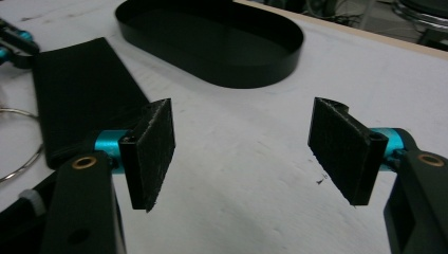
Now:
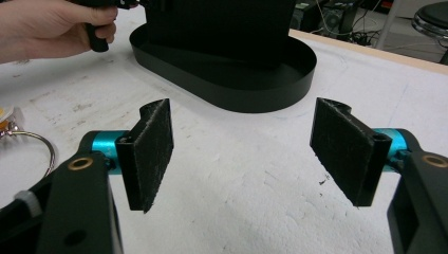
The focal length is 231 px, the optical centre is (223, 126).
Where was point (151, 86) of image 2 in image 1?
[140, 63]
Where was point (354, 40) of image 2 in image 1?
[337, 22]
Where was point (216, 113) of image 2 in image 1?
[208, 89]
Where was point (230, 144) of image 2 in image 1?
[224, 117]
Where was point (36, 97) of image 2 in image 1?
[17, 75]
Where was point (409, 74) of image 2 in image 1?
[389, 52]
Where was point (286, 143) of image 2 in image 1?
[277, 116]
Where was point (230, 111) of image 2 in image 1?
[222, 87]
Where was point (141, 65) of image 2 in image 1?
[128, 41]
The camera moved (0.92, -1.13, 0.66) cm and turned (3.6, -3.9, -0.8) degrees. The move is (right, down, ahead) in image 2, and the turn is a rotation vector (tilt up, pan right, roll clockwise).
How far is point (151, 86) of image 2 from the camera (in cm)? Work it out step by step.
Same point in image 1: (140, 63)
Lens distortion: small
With the camera's turn undone = (140, 63) rotated by (-3.6, 3.9, 0.8) degrees = (159, 79)
Disparity in x = 159 - 151 = 8 px, too small to triangulate
Depth ~ 30.2 cm
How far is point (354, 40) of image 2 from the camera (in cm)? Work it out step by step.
Same point in image 1: (337, 22)
Lens distortion: small
With the camera's turn undone = (337, 22) rotated by (-3.6, 3.9, 0.8) degrees = (355, 37)
Disparity in y = 37 - 40 = -3 px, too small to triangulate
Depth ~ 170.4 cm
